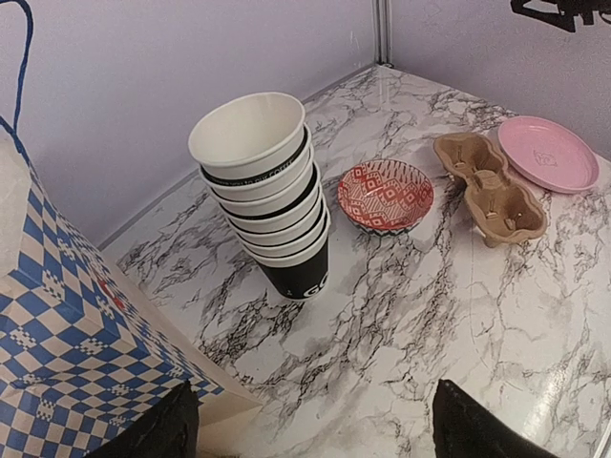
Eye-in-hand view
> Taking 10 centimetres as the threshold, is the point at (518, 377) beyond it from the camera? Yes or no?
yes
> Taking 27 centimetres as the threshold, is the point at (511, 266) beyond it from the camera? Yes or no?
yes
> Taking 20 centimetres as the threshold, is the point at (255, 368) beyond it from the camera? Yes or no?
yes
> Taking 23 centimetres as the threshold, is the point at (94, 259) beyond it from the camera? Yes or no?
yes
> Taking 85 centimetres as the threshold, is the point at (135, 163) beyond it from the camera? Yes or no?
no
